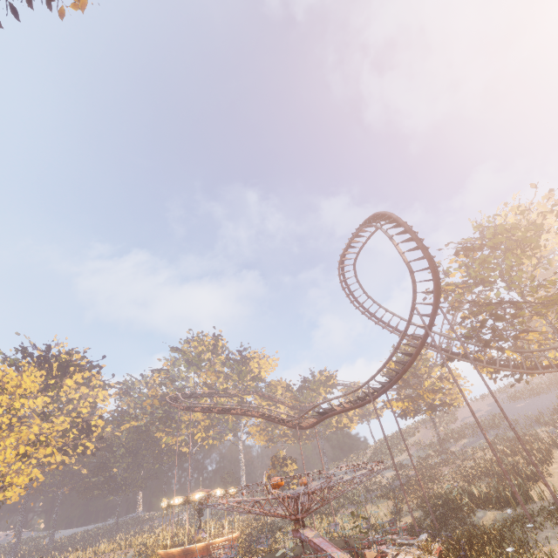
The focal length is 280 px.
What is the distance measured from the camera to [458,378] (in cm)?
3950

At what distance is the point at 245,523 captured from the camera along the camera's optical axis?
35688mm

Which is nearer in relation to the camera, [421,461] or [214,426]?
[421,461]

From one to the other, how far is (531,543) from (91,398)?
8107cm

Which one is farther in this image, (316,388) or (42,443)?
(316,388)

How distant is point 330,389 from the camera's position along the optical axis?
202 ft

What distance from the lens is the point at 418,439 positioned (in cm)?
5322

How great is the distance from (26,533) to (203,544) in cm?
9717

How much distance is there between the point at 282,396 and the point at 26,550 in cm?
5935

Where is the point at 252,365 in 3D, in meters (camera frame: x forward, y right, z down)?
(71.62, -6.83, 22.27)

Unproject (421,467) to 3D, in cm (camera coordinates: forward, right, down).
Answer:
(3794, 1938, 2567)

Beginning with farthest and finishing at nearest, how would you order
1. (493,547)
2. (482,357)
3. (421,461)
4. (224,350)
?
(224,350) → (421,461) → (482,357) → (493,547)

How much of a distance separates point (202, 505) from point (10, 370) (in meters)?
29.6

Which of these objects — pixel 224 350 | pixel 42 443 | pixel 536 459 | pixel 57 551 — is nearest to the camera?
pixel 536 459

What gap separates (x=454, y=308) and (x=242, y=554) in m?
30.5

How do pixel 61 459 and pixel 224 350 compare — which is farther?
pixel 224 350

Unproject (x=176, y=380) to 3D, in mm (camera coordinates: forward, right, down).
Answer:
(74750, -27447, 27214)

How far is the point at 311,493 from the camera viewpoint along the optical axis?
14.3 m

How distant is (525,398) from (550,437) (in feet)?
96.0

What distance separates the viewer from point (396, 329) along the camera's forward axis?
1179 inches

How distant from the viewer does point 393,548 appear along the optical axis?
12906 mm

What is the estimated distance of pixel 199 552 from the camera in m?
25.1

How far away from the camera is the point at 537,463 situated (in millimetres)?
25547
